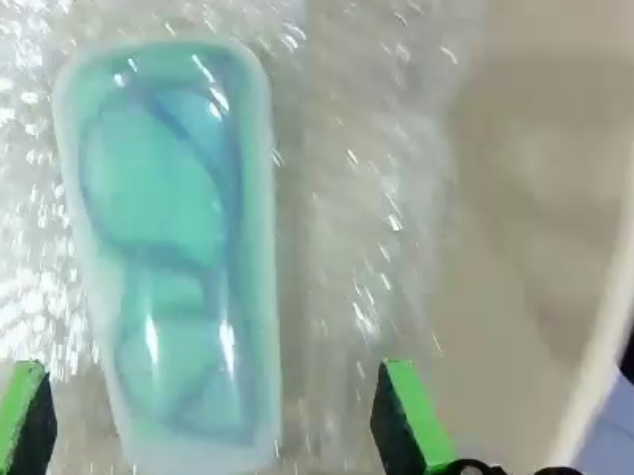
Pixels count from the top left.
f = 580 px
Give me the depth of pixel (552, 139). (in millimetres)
About 145 mm.
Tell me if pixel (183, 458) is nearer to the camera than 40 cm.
Yes
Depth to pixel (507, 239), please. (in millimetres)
Its depth is about 168 mm.
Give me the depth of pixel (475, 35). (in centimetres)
Approximately 16.2 cm.
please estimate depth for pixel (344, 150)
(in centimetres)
Estimated at 19.3 cm.
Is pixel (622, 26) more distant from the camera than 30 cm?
No
